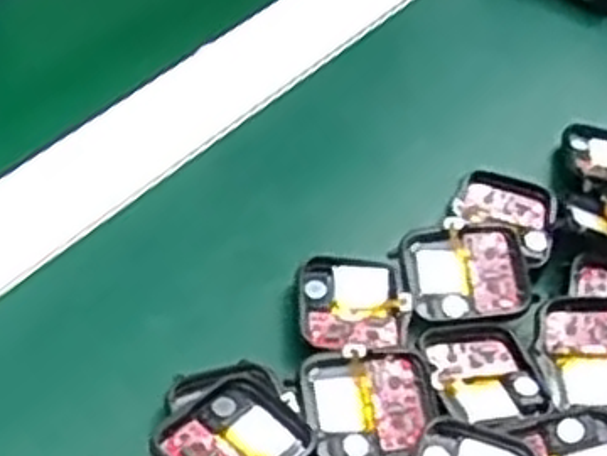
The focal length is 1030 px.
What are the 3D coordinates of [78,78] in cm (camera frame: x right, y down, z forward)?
(-21.4, -14.2, 97.1)

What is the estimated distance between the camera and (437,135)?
44.3 centimetres

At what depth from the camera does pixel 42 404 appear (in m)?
0.316

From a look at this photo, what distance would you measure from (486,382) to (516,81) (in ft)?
0.598

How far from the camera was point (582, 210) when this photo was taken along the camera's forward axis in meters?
0.417

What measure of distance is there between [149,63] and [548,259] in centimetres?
64.3

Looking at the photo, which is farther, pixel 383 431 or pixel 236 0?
pixel 236 0

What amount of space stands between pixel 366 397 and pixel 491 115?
17.6 cm

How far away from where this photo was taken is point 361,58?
0.462 metres

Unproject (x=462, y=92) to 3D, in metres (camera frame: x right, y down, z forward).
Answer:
(0.070, -0.060, 0.472)

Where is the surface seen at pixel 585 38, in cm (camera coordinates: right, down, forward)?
(13.2, -8.9, 50.9)

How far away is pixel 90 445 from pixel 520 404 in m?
0.139

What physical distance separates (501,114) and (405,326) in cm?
14.5

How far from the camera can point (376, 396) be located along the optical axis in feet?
1.084

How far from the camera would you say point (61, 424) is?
31.3 cm

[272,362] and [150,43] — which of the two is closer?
[272,362]

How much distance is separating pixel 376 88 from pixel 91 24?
54.5 centimetres

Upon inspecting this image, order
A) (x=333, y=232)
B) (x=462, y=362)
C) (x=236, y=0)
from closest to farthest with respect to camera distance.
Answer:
(x=462, y=362), (x=333, y=232), (x=236, y=0)

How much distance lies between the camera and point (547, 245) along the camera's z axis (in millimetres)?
389

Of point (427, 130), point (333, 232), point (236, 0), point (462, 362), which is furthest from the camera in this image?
point (236, 0)

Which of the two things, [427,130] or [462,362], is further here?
[427,130]

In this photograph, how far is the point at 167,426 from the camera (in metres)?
0.301

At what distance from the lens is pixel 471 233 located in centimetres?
37.9
